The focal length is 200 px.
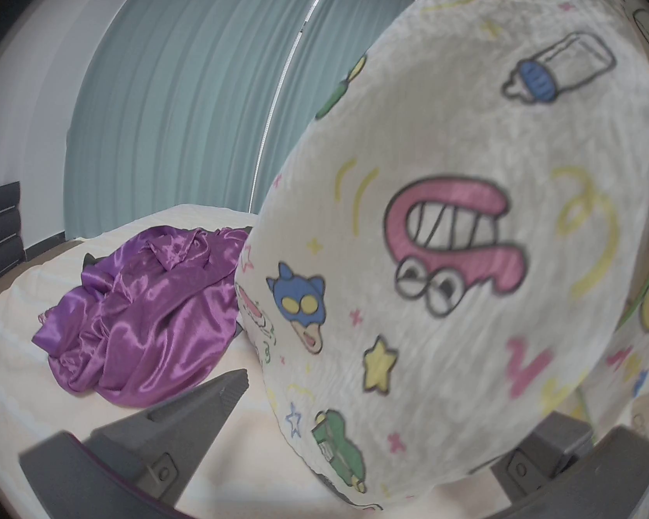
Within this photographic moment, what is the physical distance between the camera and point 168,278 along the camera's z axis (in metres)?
0.18

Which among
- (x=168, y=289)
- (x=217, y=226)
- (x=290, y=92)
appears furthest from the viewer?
(x=290, y=92)

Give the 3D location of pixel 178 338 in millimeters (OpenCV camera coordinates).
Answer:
(-127, 65, 144)

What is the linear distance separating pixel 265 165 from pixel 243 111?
0.41m

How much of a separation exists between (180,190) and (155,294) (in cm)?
144.7

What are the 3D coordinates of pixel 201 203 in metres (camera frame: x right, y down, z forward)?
(-0.862, -0.399, 1.277)

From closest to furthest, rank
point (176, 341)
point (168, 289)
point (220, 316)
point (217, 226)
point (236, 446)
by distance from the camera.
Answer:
point (236, 446)
point (176, 341)
point (168, 289)
point (220, 316)
point (217, 226)

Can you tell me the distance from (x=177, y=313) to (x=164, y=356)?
0.142 feet

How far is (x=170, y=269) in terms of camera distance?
0.651ft

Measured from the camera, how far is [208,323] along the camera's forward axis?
186 millimetres

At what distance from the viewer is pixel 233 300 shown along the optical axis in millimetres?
238

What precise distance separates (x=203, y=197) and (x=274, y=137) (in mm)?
630

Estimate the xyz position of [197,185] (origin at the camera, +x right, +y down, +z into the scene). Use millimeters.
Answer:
(-877, -514, 1232)

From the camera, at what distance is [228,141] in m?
1.18

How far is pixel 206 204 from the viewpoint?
1.29 m

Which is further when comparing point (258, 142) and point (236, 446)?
point (258, 142)

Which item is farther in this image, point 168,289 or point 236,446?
point 168,289

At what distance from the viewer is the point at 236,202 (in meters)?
1.34

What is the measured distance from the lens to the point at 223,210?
1021 millimetres

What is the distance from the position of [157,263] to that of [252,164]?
1299 millimetres

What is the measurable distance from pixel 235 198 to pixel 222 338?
4.410ft

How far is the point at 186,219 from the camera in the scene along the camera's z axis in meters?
0.69
